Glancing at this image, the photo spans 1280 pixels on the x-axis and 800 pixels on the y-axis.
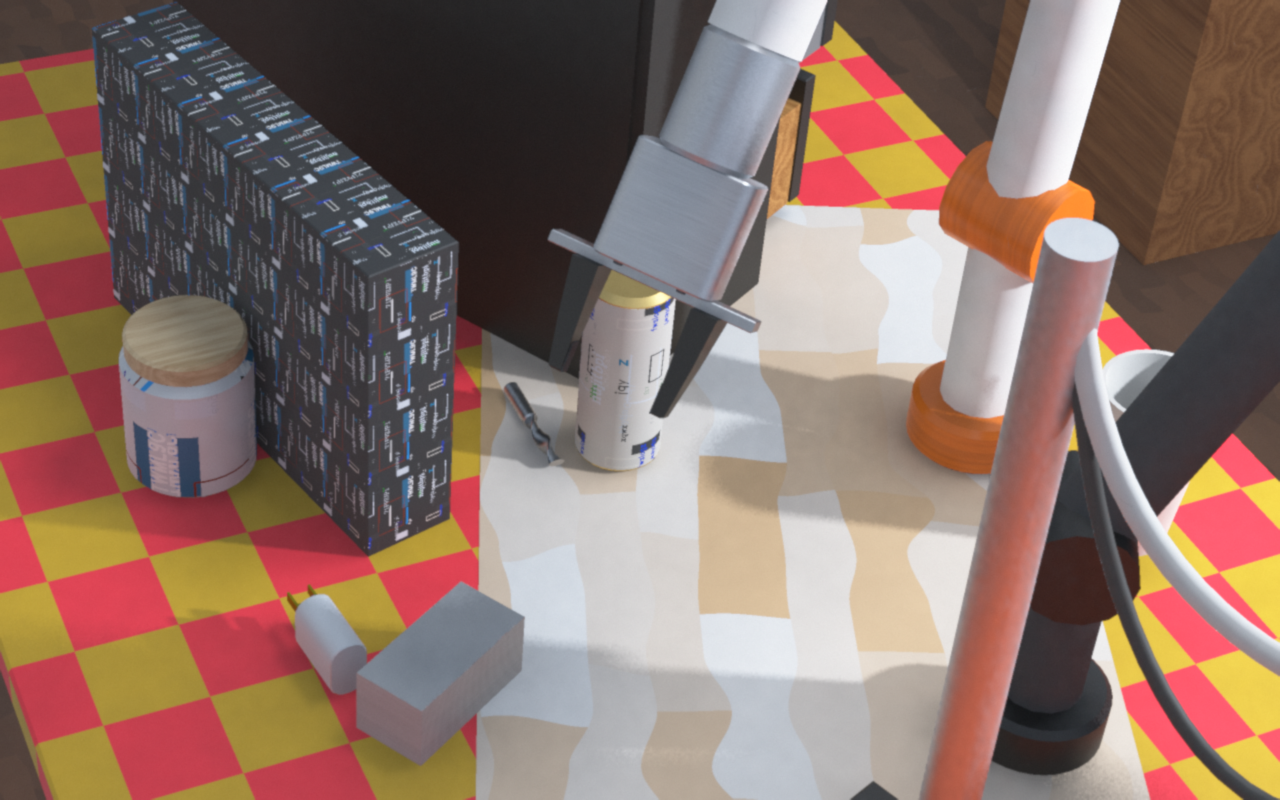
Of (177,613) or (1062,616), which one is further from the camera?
(177,613)

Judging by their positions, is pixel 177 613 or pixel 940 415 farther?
pixel 940 415

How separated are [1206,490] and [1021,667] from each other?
279mm

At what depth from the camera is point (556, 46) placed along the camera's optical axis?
1.40 metres

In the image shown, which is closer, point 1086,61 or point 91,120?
point 1086,61

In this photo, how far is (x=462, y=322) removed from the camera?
1575 mm

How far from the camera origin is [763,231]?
160.1cm

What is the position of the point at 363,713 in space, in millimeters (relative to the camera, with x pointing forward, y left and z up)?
(1283, 148, -168)

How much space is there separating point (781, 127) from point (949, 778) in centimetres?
59.2

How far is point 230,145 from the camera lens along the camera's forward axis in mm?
1351

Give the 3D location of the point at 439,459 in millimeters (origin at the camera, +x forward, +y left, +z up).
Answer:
(1389, 116, -35)

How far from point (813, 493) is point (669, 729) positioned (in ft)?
0.72

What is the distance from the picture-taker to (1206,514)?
4.860ft

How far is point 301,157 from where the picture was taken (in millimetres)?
1347

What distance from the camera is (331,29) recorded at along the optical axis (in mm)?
1514

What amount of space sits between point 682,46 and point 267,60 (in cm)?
31.9

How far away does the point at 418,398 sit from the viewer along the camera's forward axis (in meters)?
1.35
